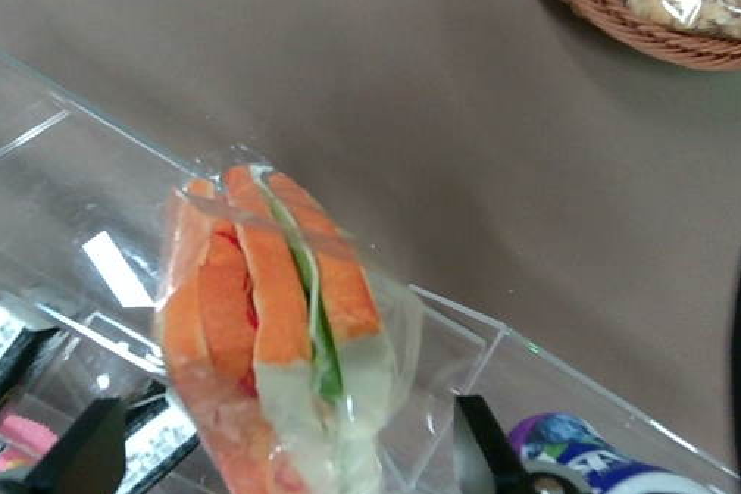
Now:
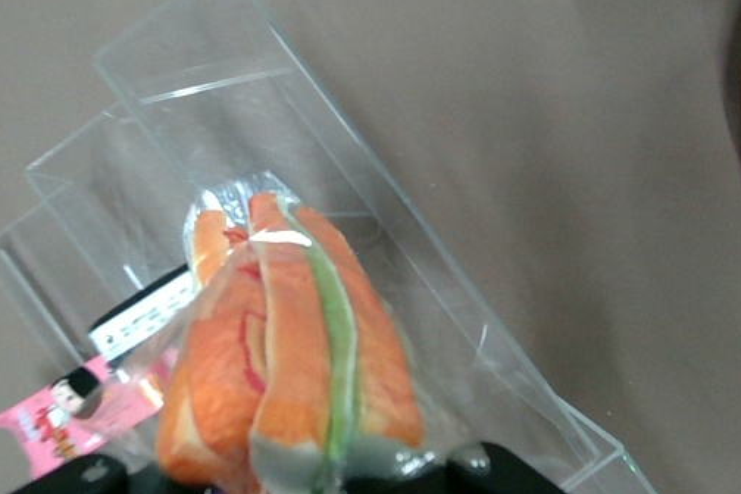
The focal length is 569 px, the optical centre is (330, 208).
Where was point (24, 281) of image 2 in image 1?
out of view
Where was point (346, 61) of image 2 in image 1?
[108, 40]
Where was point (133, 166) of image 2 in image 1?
out of view
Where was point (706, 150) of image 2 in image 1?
[504, 2]
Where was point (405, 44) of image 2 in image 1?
[164, 0]
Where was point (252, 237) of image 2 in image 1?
moved
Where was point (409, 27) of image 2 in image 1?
out of view
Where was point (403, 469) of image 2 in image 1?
on the gripper
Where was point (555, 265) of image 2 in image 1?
[405, 170]
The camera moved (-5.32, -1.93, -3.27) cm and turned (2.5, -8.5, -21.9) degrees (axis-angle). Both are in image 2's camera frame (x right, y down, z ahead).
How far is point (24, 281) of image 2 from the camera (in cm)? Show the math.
In image 1: out of view, so can't triangulate
Depth by eye ~ 41.1 cm
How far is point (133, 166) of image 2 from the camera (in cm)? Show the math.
In image 1: out of view, so can't triangulate
Depth by eye ~ 41.2 cm
